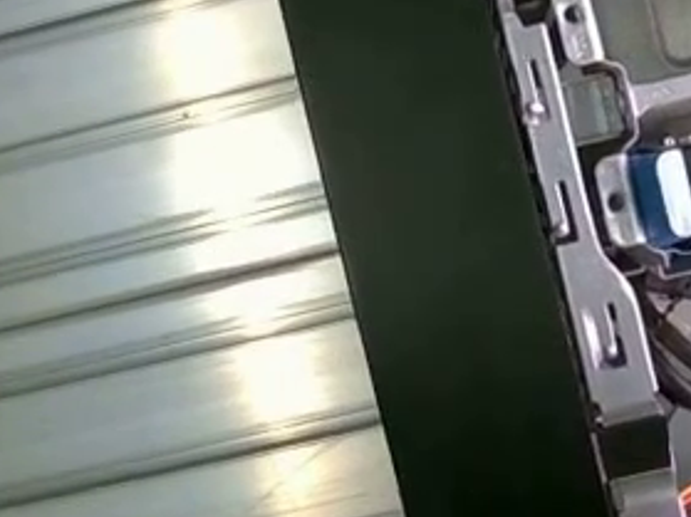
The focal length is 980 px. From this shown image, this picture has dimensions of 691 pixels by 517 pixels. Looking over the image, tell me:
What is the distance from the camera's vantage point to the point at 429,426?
0.177 meters

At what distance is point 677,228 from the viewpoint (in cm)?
17.5

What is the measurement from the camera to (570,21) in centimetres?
17.9

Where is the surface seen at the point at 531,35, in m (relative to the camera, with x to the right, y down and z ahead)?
(0.033, -0.040, 0.170)

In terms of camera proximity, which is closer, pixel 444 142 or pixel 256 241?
pixel 444 142

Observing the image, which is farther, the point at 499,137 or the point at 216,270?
the point at 216,270

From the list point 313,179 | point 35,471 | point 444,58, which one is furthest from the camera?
point 35,471

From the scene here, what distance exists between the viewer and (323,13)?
17.1cm

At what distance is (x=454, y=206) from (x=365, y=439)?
0.202m

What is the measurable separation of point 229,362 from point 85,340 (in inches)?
2.12

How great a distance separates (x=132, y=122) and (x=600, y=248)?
0.230m

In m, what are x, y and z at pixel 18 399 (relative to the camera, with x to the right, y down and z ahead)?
(-0.119, 0.051, 0.378)

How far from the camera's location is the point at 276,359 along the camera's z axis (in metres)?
0.362

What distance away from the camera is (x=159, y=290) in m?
0.366

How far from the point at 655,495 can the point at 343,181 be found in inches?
3.17

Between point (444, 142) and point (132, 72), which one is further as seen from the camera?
point (132, 72)

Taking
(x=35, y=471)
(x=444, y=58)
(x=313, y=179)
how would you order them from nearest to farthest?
(x=444, y=58) < (x=313, y=179) < (x=35, y=471)

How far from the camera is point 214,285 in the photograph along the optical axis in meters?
0.363

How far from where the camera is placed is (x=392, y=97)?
171mm

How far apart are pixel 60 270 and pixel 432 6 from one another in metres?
0.240

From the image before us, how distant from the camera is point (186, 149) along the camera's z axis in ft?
1.180

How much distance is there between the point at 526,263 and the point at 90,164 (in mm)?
233

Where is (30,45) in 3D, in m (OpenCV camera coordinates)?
(-0.114, -0.078, 0.365)
